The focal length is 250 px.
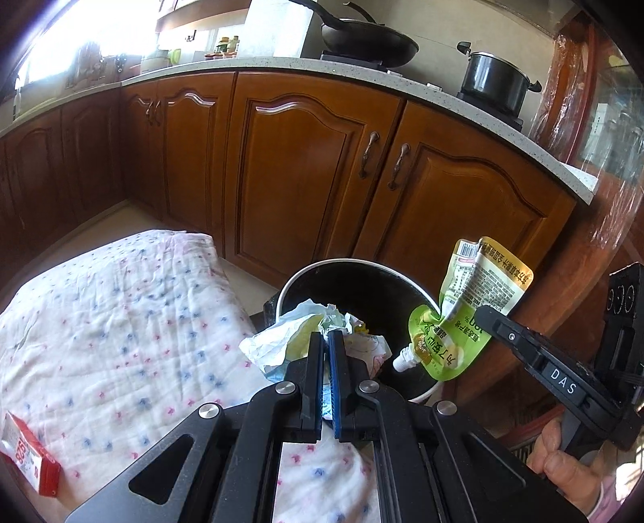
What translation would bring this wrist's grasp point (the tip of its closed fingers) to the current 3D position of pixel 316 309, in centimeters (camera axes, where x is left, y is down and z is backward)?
(0.6, -1.4, -1.7)

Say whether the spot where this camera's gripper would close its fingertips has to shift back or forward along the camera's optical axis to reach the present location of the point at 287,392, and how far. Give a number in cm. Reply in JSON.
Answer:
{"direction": "back", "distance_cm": 5.5}

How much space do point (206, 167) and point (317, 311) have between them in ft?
2.541

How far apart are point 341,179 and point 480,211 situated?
33.0 centimetres

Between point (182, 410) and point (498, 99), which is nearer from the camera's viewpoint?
point (182, 410)

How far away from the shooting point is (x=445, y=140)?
411mm

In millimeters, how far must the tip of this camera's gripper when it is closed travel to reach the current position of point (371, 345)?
26

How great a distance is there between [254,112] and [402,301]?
1.906 feet

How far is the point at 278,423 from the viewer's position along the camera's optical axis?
6.4 cm

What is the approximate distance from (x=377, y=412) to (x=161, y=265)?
12.31 inches

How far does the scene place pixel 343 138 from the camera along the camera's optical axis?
1.619 feet

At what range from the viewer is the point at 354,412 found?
7.2cm

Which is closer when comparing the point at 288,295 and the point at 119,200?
the point at 288,295

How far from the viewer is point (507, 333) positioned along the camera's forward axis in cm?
13.9

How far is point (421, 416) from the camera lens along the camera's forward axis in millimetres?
67

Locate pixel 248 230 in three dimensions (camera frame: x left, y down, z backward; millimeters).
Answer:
(254, -146, -774)

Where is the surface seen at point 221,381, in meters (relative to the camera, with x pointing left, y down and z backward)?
(0.095, 0.096, -0.196)

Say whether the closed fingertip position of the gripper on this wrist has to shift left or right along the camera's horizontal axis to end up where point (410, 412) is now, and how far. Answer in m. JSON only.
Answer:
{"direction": "right", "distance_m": 0.026}

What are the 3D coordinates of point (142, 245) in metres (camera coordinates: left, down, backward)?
(0.269, -0.043, -0.289)

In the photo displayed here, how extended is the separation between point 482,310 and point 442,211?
0.410 metres

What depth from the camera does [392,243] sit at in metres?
0.601

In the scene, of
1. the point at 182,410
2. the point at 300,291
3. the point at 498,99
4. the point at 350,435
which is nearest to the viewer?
the point at 350,435

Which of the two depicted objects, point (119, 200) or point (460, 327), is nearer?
point (460, 327)

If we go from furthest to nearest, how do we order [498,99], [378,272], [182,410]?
[498,99]
[378,272]
[182,410]

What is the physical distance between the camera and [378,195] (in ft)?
1.776

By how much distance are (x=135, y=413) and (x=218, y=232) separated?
787 millimetres

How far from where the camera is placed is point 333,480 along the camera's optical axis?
0.149m
